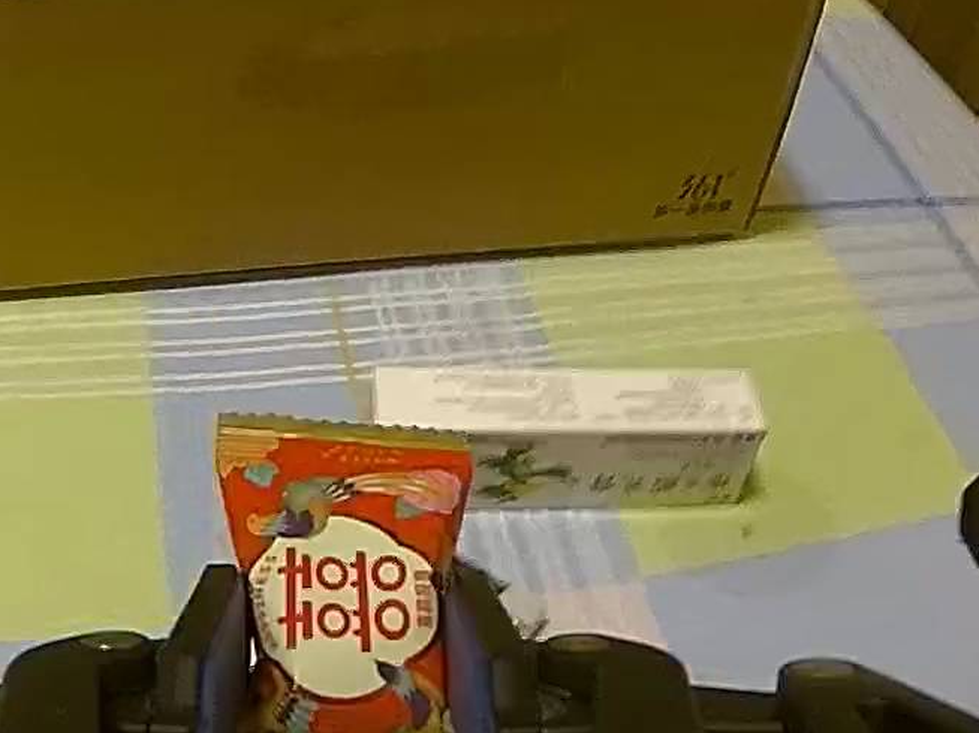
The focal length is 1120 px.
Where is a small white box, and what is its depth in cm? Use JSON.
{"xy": [550, 434], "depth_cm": 33.0}
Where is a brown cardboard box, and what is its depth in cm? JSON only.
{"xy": [110, 111], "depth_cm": 35.8}
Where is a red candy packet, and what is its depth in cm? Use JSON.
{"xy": [343, 516], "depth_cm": 15.9}
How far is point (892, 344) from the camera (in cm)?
42.0
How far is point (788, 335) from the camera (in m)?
0.421
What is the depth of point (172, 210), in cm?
39.5
